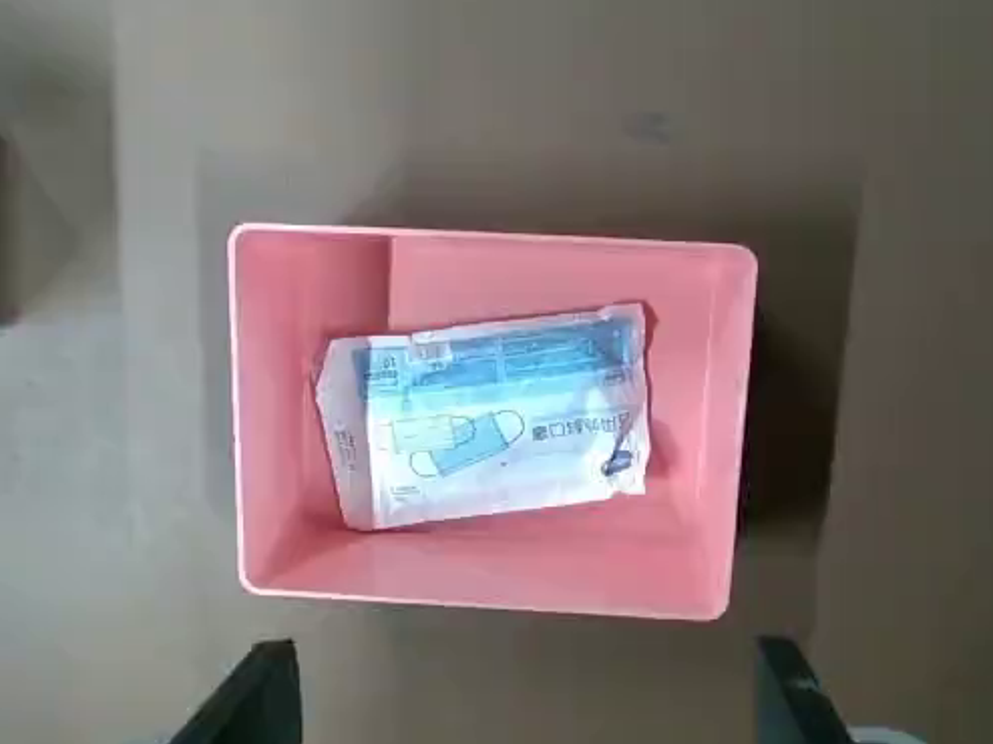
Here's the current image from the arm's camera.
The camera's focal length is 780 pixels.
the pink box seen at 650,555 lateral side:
Right
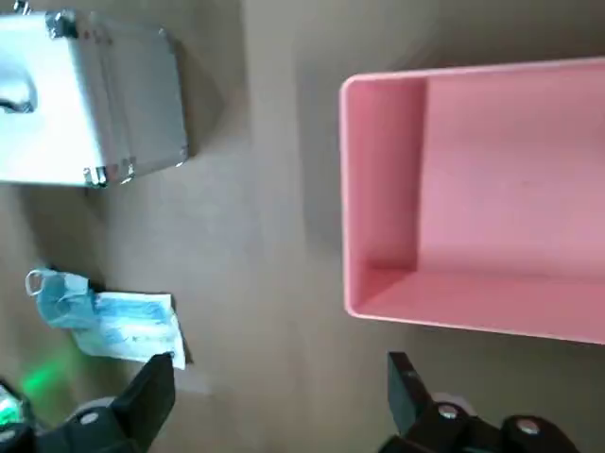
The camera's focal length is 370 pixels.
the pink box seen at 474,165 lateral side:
Right
